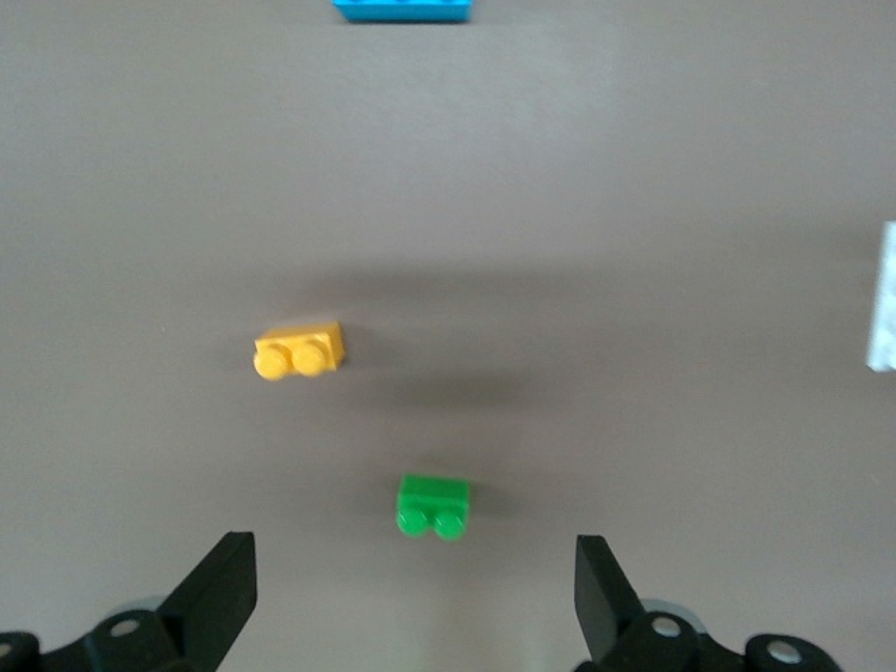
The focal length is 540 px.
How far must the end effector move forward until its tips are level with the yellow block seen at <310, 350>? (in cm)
27.5 centimetres
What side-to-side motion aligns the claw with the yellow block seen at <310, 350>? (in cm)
left 10.4 centimetres
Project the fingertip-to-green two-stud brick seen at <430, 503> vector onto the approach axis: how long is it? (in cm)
31.3 centimetres
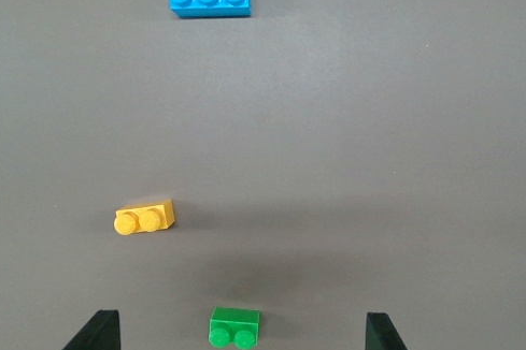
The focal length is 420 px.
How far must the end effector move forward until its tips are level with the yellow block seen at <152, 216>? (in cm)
34.6 centimetres
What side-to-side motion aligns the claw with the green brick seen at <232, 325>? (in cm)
left 3.9 centimetres
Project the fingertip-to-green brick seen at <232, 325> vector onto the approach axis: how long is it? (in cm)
35.4 centimetres
